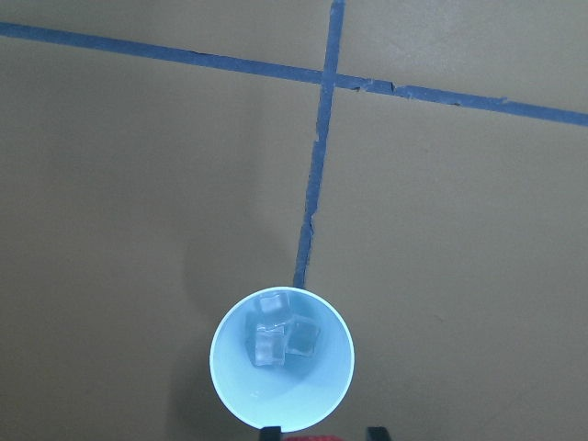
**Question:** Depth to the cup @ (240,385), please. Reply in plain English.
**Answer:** The camera is 25.7 cm from the cup @ (240,385).

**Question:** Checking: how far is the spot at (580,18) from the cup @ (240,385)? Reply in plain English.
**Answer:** Roughly 36.8 cm in a straight line.

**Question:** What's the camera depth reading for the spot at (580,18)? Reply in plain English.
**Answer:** Close to 32.9 cm.

